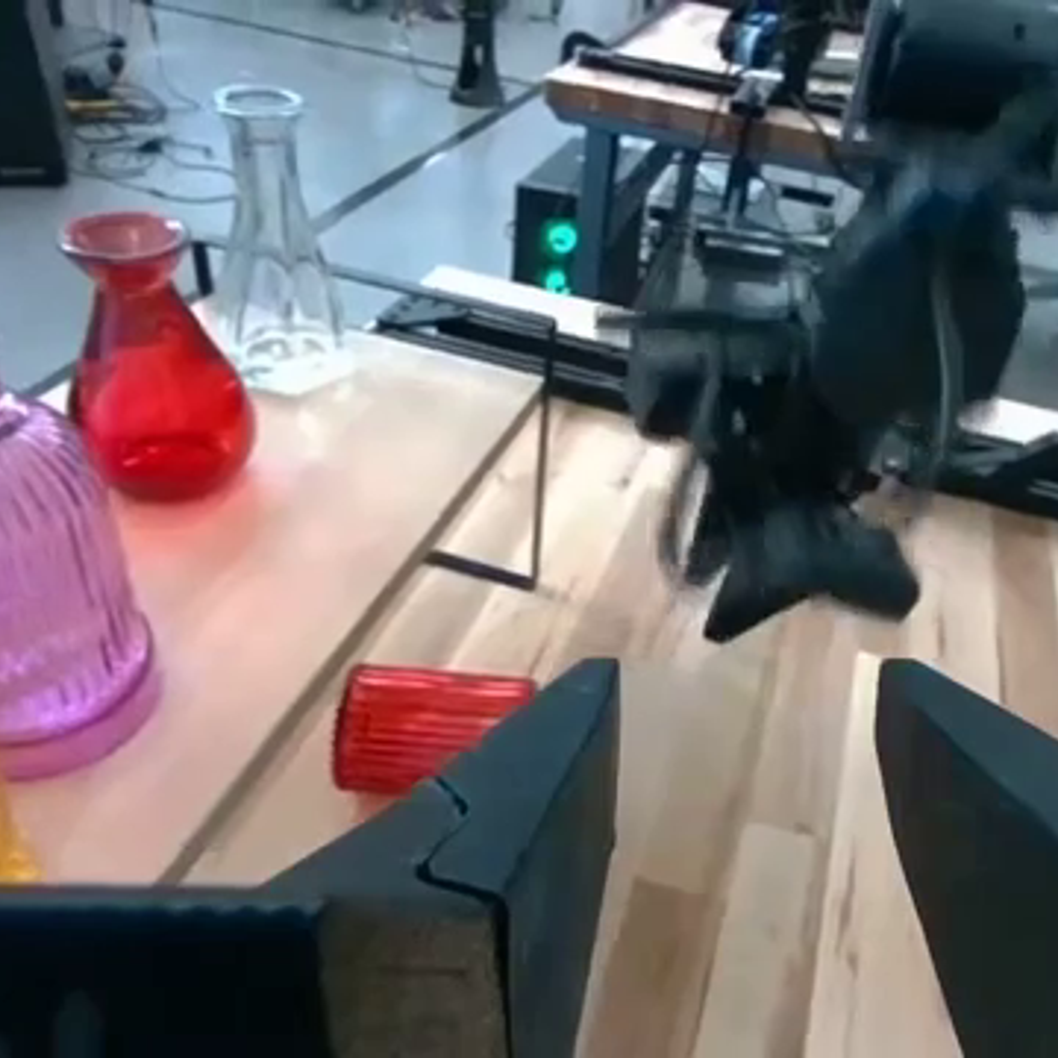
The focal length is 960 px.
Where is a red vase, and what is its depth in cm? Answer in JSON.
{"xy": [157, 392], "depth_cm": 36.5}
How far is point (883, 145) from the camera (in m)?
0.32
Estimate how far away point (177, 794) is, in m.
0.28
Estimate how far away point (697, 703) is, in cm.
53.5
